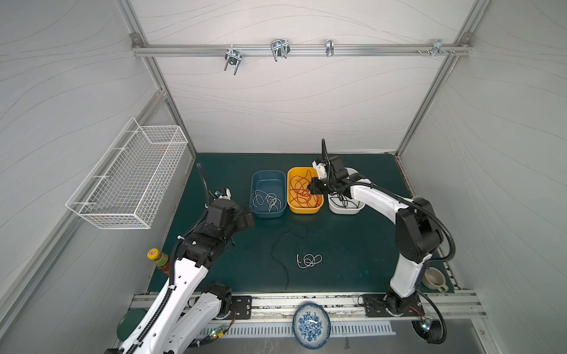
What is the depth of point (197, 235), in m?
0.54
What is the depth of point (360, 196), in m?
0.64
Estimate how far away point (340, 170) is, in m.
0.74
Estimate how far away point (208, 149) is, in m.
1.23
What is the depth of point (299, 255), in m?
0.86
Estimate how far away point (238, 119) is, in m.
1.08
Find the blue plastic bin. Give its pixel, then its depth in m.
(268, 190), 1.062 m
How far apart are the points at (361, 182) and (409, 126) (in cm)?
68.4
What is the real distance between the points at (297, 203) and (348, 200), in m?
0.35
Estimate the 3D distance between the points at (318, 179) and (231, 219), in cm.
39.1
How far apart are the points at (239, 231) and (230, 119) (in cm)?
62.5
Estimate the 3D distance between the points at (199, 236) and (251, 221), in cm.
19.0
